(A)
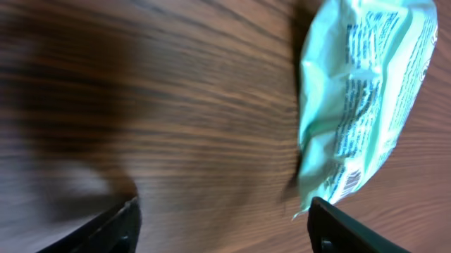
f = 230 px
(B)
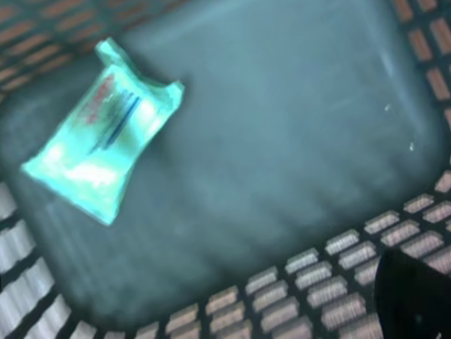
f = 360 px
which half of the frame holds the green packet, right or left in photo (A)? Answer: Right.
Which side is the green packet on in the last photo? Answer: Left.
